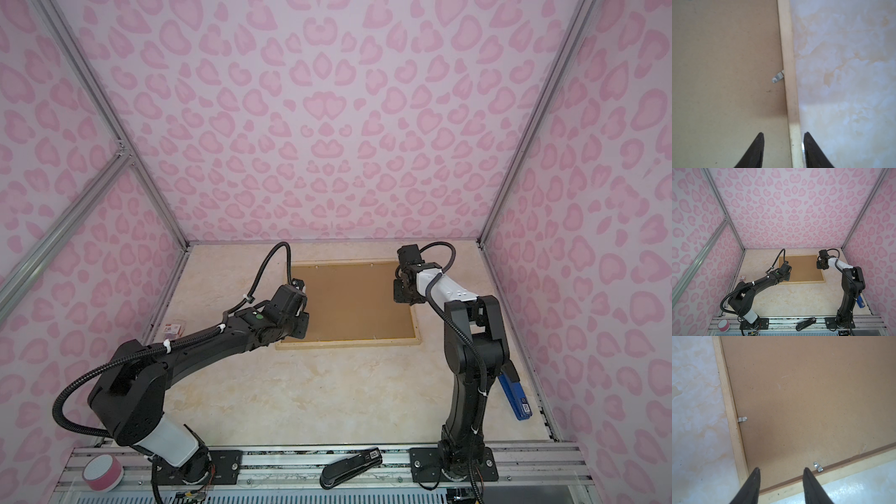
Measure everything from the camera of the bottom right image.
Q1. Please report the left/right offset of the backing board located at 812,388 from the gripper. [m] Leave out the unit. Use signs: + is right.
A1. 0.063

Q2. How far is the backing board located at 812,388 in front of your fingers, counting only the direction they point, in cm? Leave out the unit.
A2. 13.5

